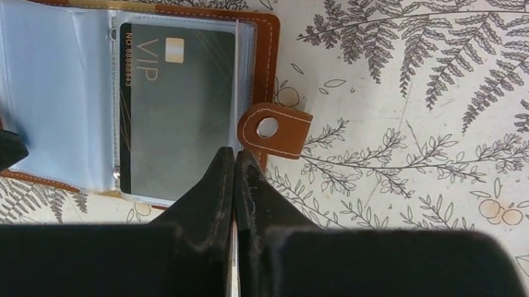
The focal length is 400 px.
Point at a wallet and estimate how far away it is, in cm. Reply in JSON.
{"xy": [126, 84], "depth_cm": 18.8}
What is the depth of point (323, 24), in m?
0.175
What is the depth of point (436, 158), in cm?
18.0
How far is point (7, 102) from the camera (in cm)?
20.5
